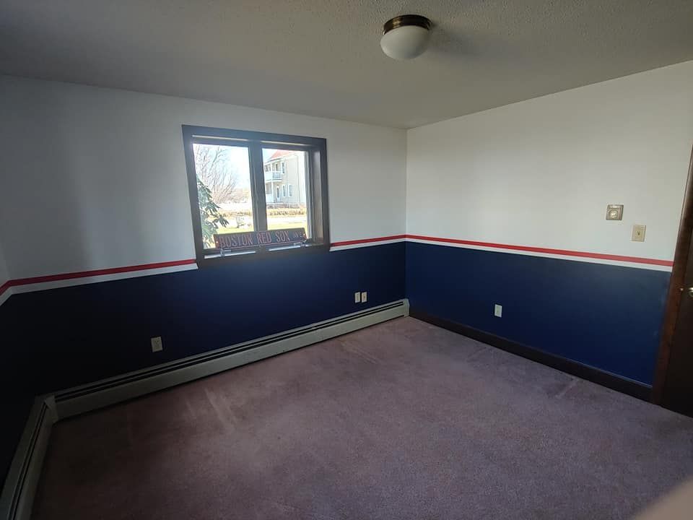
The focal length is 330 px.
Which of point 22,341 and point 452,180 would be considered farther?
point 452,180

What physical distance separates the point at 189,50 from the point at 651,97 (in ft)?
9.57

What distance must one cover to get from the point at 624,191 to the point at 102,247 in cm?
381

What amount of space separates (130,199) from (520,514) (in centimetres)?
308

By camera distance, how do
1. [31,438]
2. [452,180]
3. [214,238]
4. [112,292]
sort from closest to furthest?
1. [31,438]
2. [112,292]
3. [214,238]
4. [452,180]

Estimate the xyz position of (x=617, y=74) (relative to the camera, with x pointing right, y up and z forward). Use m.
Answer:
(1.85, 1.27, 2.22)

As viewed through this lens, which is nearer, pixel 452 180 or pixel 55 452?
pixel 55 452

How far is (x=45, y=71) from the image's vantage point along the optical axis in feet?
6.36

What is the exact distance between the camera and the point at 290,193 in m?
3.29

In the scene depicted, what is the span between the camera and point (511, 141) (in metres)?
2.98

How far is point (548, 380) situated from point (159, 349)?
10.5 feet

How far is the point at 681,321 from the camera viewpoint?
2203mm

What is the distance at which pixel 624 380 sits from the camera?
2.48 m

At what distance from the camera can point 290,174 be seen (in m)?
3.27

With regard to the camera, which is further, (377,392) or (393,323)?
(393,323)

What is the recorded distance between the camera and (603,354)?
102 inches

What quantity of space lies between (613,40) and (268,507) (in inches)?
117

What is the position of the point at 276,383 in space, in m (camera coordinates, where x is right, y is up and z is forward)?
(-0.58, -1.03, 2.72)

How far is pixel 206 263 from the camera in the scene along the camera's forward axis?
2.77m

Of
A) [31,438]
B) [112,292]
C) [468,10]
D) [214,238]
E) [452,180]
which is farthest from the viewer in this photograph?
[452,180]

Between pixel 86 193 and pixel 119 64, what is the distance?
3.01ft

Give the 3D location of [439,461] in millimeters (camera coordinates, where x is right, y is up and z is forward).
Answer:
(540, -1169, 1893)

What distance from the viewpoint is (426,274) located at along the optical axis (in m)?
3.93
